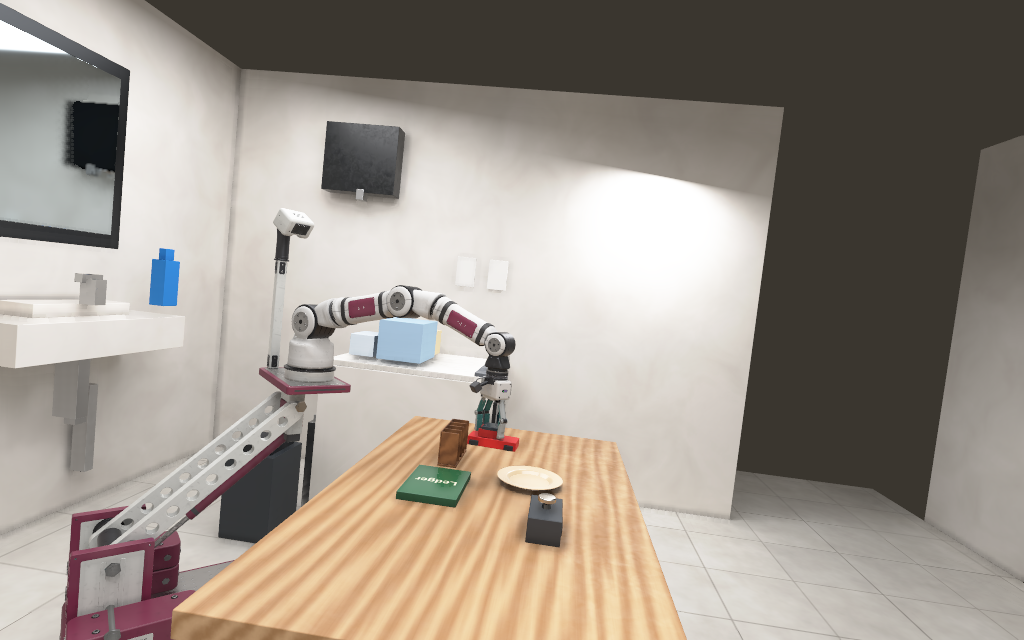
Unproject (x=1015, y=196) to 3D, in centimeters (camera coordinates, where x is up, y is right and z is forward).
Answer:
(79.5, 324.0, 337.8)

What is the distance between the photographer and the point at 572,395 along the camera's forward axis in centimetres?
355.2

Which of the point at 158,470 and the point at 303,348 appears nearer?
the point at 303,348

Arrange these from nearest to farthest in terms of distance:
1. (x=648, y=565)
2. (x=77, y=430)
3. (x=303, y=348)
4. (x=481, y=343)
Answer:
(x=648, y=565) < (x=481, y=343) < (x=303, y=348) < (x=77, y=430)

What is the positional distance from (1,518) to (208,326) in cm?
153.6

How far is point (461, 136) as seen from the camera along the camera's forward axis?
355.0cm

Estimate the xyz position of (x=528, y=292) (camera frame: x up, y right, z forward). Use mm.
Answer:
(186, 112, 3551)

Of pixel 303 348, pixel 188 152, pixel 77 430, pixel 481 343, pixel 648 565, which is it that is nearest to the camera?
pixel 648 565

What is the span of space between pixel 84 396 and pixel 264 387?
1337 mm

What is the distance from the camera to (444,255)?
3.60 metres

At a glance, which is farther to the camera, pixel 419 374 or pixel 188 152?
pixel 188 152

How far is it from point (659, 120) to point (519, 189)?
1010 mm

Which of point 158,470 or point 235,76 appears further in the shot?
point 235,76

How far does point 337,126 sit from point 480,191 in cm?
104.0

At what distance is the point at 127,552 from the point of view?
4.652ft

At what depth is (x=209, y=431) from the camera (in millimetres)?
3778

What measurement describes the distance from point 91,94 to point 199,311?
1.42 metres

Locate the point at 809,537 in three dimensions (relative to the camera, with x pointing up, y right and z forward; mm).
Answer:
(-1383, 1891, 3337)

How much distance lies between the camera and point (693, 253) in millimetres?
3434

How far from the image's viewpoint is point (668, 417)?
11.468 feet

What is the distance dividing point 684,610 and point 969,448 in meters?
2.60

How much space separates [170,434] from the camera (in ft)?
11.13

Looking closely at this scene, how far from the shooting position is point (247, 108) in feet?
12.10
